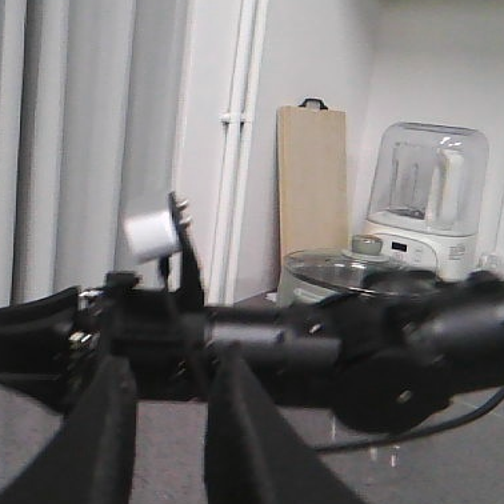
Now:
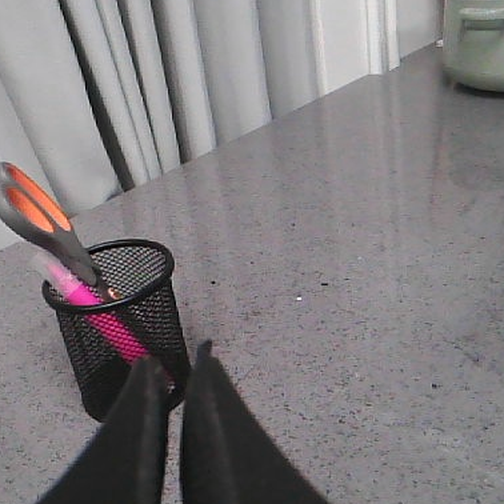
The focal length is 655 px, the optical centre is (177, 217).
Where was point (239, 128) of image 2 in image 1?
hidden
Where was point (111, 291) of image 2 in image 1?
out of view
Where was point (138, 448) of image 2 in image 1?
on the gripper
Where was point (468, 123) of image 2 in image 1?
hidden
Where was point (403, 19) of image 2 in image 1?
[242, 269]
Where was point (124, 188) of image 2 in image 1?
out of view
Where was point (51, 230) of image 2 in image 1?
out of view
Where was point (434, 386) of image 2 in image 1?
out of view
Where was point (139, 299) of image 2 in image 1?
out of view
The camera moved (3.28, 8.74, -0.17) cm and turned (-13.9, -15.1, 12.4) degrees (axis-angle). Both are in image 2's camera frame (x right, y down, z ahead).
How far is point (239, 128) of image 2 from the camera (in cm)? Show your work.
Match in image 1: hidden, so can't triangulate
Depth ≈ 96.6 cm
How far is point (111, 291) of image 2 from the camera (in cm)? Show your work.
Match in image 1: out of view, so can't triangulate
Depth ≈ 43.8 cm
